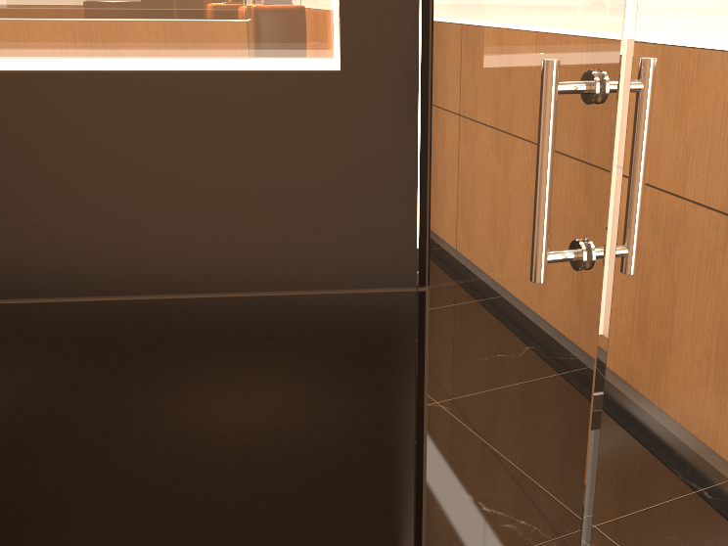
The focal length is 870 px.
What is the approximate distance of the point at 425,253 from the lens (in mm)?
2015

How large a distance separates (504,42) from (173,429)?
50.2 inches

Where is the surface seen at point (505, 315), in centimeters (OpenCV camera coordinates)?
(26, 8, 157)

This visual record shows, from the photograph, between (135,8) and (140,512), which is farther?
(140,512)

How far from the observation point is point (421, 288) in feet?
6.79

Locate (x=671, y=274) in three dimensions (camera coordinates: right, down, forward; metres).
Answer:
(1.13, 0.01, 3.14)

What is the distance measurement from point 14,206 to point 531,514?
1.31 metres

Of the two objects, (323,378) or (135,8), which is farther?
(323,378)

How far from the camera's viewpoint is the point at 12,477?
2.20m

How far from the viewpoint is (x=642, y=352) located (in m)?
3.37

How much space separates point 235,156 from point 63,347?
623mm

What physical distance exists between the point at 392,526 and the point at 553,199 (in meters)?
1.28

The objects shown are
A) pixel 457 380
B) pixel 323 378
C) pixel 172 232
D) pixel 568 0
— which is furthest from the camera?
pixel 323 378

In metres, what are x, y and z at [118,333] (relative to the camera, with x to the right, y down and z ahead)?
(-0.58, 0.14, 2.10)

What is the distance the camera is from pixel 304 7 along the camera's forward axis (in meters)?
1.90

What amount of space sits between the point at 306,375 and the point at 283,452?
0.22 m

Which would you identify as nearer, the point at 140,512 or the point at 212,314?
the point at 212,314

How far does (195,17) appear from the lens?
1.90m

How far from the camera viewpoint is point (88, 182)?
199 cm

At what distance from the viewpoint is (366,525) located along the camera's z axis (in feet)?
7.58

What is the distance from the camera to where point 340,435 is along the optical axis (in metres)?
2.22

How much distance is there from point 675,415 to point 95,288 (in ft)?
7.12

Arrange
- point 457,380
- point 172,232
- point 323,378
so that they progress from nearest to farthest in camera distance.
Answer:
point 457,380
point 172,232
point 323,378
